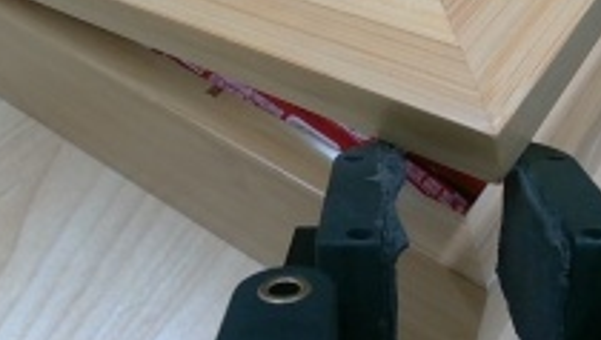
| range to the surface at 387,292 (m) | 0.08 |
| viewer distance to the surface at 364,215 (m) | 0.08 |
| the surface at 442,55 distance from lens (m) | 0.10 |
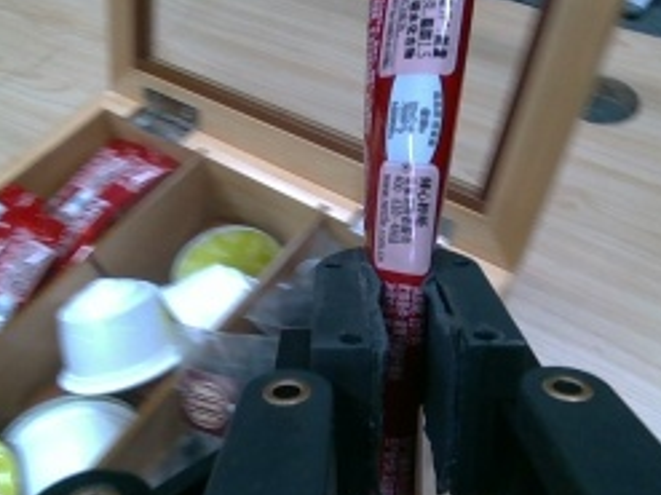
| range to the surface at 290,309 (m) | 0.21 |
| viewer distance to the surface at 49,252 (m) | 0.24 |
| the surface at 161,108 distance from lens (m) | 0.29 |
